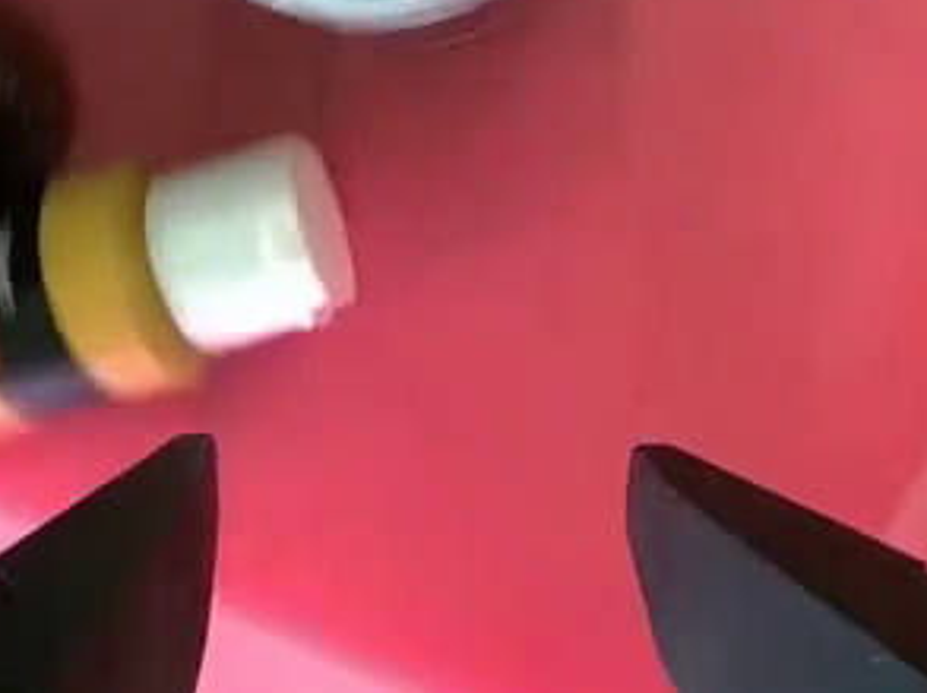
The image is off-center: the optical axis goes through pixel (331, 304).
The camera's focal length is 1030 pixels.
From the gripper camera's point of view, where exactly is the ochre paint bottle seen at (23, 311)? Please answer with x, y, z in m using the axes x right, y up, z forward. [-0.041, -0.001, 0.136]
